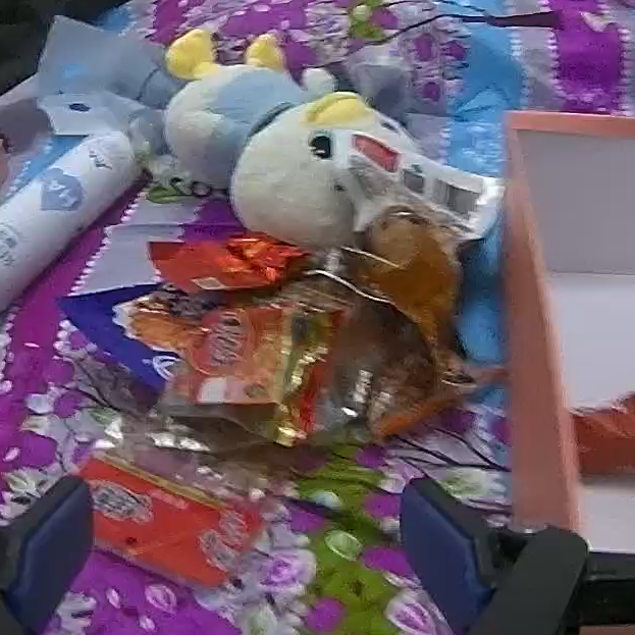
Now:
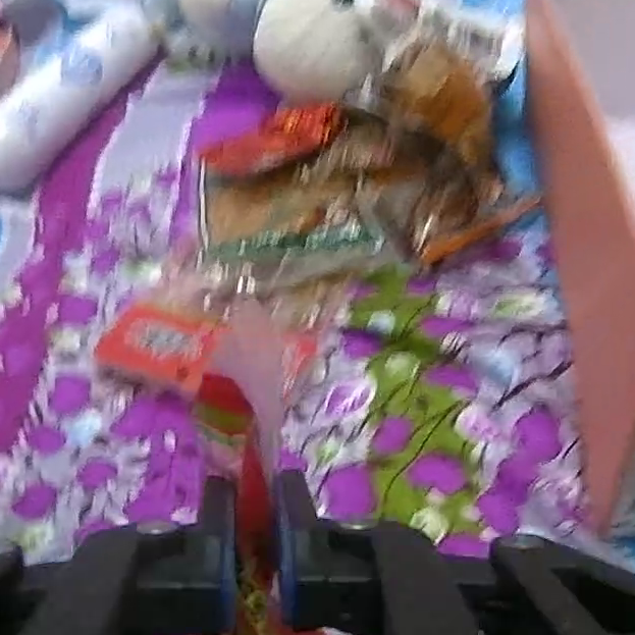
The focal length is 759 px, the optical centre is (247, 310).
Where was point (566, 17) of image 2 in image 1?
[544, 177]
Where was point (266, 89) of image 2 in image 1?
[242, 228]
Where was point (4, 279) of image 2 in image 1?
out of view
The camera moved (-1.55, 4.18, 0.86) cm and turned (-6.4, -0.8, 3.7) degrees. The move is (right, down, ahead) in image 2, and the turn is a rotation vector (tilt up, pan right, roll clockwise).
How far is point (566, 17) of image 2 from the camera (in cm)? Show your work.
Same point in image 1: (544, 177)
Lens distortion: too large to triangulate
Depth ≈ 44.4 cm
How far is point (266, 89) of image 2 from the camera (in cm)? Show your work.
Same point in image 1: (242, 228)
Lens distortion: too large to triangulate
Depth ≈ 56.5 cm
